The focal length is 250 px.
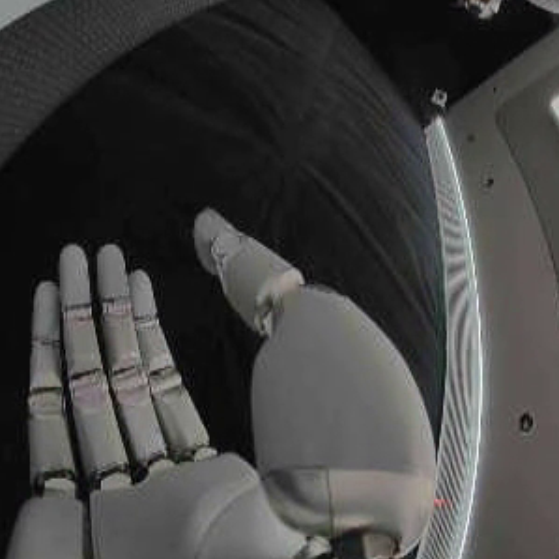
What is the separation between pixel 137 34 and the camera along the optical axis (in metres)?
0.29

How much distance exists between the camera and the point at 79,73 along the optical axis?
0.702 ft

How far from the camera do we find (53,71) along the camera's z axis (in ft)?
0.55

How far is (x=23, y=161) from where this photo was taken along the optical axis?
0.597 ft

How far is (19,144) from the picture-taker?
0.17 m

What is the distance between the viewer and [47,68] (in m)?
0.16

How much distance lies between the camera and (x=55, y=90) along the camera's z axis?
186 mm
